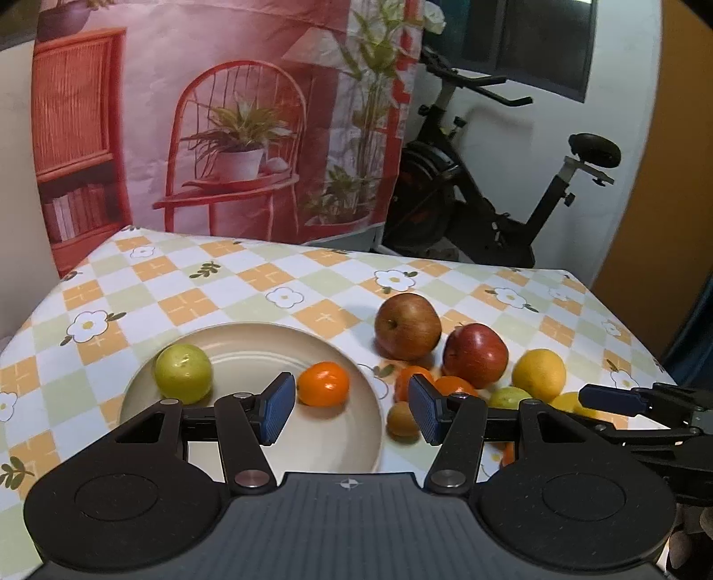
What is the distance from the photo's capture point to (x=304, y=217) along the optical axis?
1.07 m

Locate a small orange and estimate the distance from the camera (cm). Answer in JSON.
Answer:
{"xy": [324, 383], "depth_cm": 24.4}

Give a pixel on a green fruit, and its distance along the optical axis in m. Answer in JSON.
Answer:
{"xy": [182, 371], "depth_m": 0.217}

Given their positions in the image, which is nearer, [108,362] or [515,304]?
[108,362]

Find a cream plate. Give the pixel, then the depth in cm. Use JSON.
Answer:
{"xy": [312, 445], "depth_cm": 22.7}

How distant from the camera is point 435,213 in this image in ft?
4.44

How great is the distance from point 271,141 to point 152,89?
378 millimetres

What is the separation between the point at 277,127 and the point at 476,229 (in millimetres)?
866

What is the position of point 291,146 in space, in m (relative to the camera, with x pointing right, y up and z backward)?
(-0.173, 0.453, -0.891)

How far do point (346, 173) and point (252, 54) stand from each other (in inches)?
21.94

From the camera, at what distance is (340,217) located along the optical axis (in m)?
1.20

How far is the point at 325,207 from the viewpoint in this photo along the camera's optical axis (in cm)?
112.7

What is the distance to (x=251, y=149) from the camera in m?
0.80

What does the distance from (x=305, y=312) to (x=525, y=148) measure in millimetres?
1359

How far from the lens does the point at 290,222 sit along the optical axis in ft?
3.41

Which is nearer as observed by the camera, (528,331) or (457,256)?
(528,331)

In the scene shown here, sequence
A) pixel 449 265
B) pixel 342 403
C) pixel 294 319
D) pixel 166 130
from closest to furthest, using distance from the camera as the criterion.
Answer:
pixel 342 403
pixel 294 319
pixel 449 265
pixel 166 130

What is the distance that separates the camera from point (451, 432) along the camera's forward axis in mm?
79

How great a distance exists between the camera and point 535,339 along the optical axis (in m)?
0.38

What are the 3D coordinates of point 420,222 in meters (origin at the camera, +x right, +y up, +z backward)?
(0.305, 0.345, -1.413)
